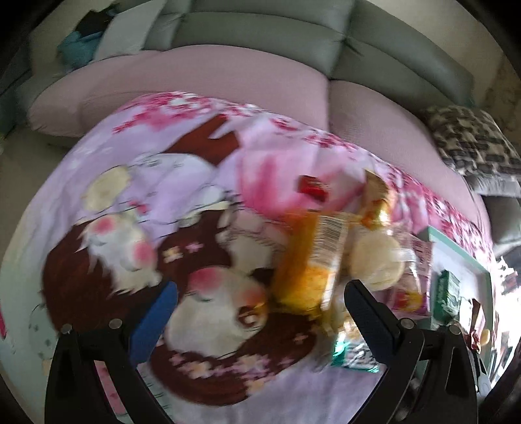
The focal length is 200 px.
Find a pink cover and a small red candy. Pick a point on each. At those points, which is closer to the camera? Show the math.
Pink cover: at (279, 84), depth ≈ 41.4 cm
Small red candy: at (310, 186), depth ≈ 22.1 cm
Depths: 22.1 < 41.4
Closer to the camera: small red candy
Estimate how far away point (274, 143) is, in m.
0.253
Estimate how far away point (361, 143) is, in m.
0.348
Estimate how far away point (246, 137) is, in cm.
24.6
